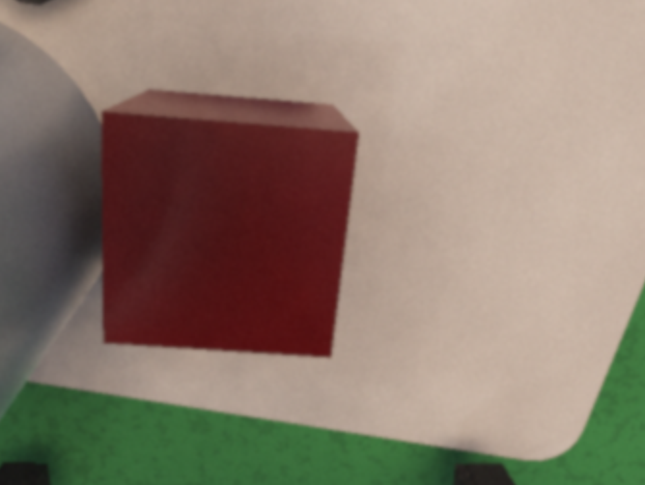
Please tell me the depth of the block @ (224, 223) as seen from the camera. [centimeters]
8.7

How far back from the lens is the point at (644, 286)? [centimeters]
14.1

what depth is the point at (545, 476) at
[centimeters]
15.7

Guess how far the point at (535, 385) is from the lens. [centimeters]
14.4

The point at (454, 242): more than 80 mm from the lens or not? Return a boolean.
True

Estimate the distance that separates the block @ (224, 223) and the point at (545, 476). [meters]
0.116

